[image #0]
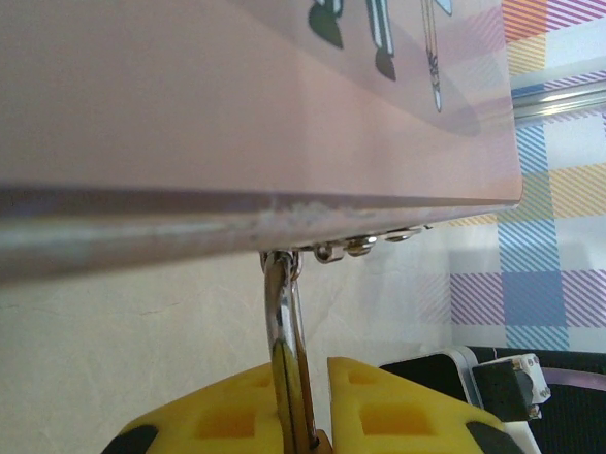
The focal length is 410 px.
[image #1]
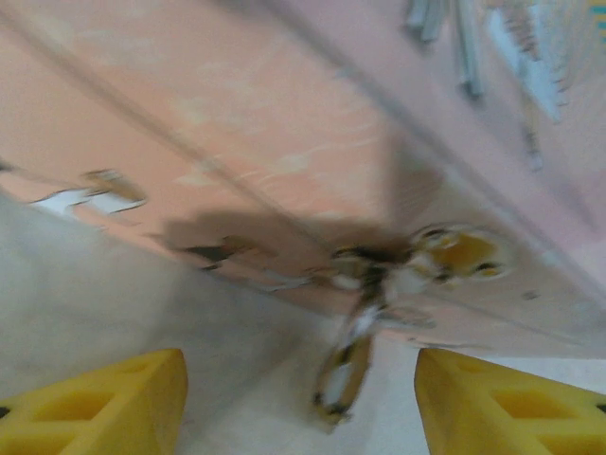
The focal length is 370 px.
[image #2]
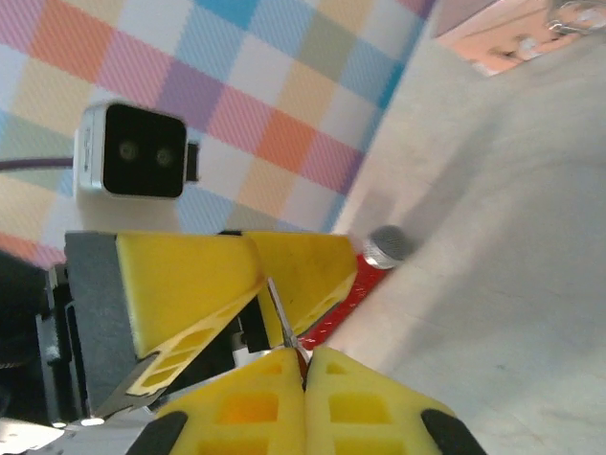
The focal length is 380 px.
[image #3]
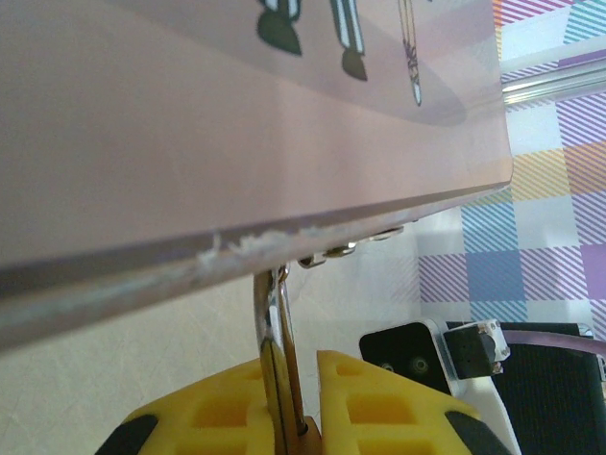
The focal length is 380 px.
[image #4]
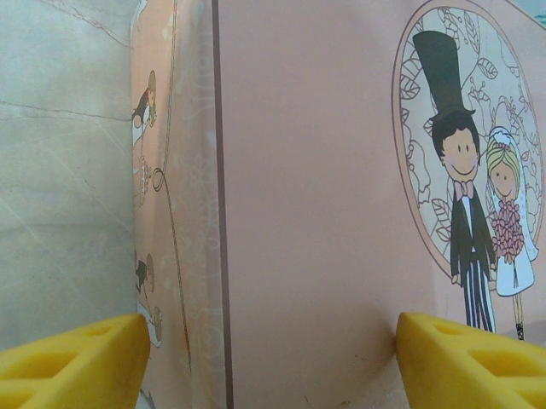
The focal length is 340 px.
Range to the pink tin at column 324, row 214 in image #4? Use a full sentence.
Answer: The camera sees the pink tin at column 324, row 214 in image #4 at a depth of 8.4 centimetres.
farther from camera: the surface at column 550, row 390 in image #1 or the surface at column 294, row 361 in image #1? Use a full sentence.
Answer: As for the surface at column 550, row 390 in image #1 and the surface at column 294, row 361 in image #1, the farther away is the surface at column 294, row 361 in image #1.
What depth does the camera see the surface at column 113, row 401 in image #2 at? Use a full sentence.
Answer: The surface at column 113, row 401 in image #2 has a depth from the camera of 10.5 centimetres.
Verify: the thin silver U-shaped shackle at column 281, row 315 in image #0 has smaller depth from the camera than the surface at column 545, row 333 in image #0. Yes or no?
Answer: Yes.
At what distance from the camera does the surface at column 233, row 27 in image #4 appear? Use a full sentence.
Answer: The distance between the lens and the surface at column 233, row 27 in image #4 is 7.5 centimetres.
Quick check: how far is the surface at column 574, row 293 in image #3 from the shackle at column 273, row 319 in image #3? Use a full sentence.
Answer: The direct distance between the surface at column 574, row 293 in image #3 and the shackle at column 273, row 319 in image #3 works out to 70.9 centimetres.
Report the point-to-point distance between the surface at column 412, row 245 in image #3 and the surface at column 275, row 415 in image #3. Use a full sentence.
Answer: Between the surface at column 412, row 245 in image #3 and the surface at column 275, row 415 in image #3, the distance is 59.8 centimetres.
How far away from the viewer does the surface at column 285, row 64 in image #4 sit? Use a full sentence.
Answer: From the lens, the surface at column 285, row 64 in image #4 is about 8.1 centimetres away.
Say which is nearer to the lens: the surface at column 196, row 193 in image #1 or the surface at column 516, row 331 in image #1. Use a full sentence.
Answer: Looking at the surface at column 196, row 193 in image #1 and the surface at column 516, row 331 in image #1, what sits nearer the lens is the surface at column 196, row 193 in image #1.
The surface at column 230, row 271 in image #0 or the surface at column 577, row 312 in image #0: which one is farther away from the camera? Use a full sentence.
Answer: Between the surface at column 230, row 271 in image #0 and the surface at column 577, row 312 in image #0, the one lying at greater depth is the surface at column 577, row 312 in image #0.
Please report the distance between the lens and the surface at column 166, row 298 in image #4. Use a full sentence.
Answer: The distance between the lens and the surface at column 166, row 298 in image #4 is 9.2 centimetres.
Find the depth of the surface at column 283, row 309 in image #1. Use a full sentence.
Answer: Seen from the camera, the surface at column 283, row 309 in image #1 lies at a depth of 12.9 centimetres.
